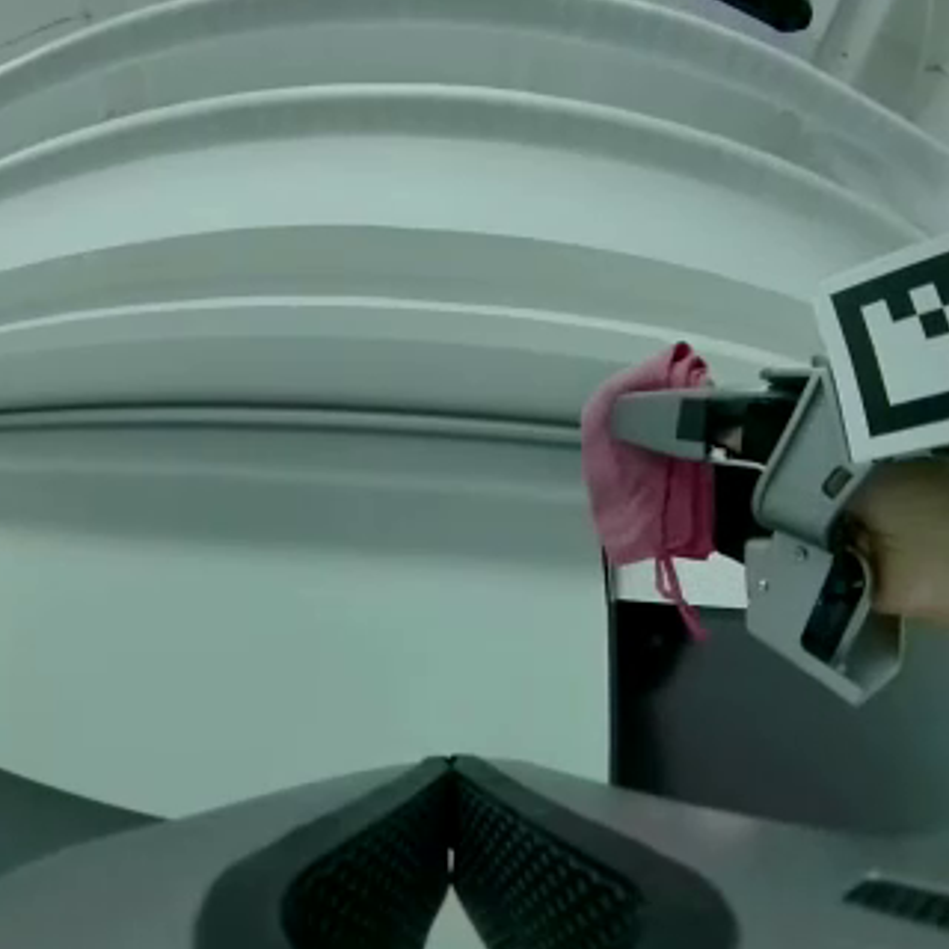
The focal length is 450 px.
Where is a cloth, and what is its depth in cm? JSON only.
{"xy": [653, 505], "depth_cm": 23.1}
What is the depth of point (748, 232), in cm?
73.6
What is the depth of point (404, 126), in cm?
59.7
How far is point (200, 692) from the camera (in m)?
0.73
